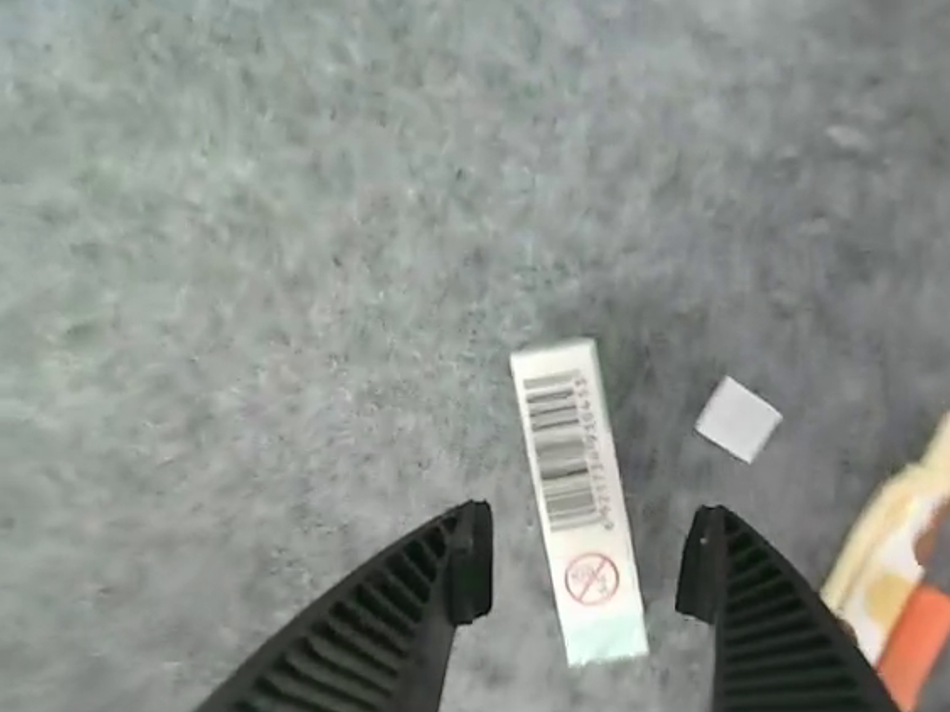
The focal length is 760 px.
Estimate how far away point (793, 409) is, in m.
0.151
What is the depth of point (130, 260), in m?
0.154
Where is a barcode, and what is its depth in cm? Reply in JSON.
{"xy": [574, 486], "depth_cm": 13.9}
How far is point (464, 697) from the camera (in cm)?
16.2
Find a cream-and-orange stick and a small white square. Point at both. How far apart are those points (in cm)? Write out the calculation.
Cream-and-orange stick: pixel (896, 562), depth ≈ 14.5 cm
Small white square: pixel (738, 419), depth ≈ 15.2 cm
Offset in the image plane ≈ 3.9 cm
Depth offset = 15.2 − 14.5 = 0.7 cm
Straight-line distance = √(offset in the image plane² + depth offset²) = √(3.9² + 0.7²) = 4.0 cm
